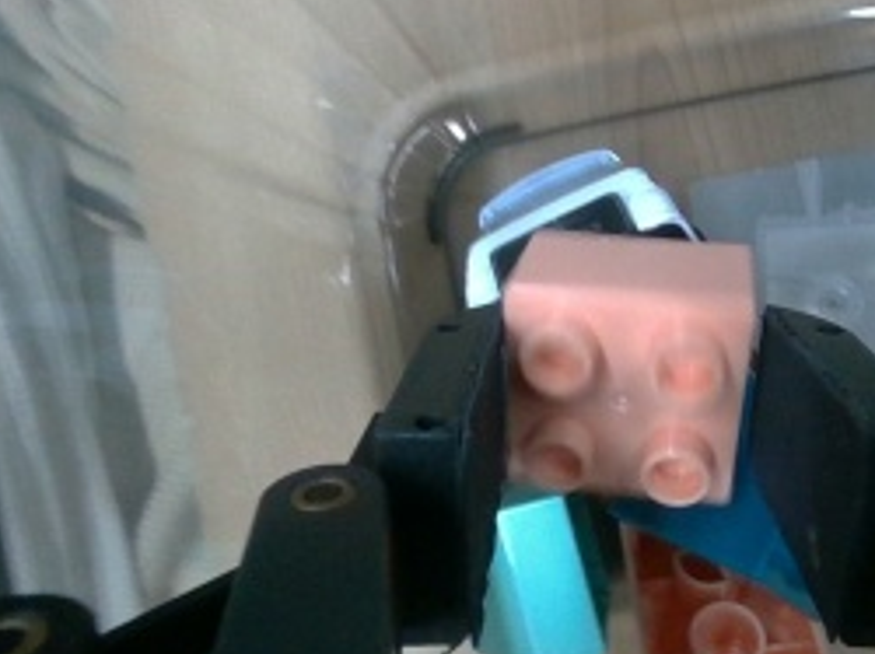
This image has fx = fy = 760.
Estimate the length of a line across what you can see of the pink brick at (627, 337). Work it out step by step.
True size ≈ 3.6 cm
Edge pixels: (615, 489), (635, 238)
Apparent size = √((635 − 615)² + (489 − 238)²) = 252 px
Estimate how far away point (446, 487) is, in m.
0.075
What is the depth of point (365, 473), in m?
0.074
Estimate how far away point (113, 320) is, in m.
0.182
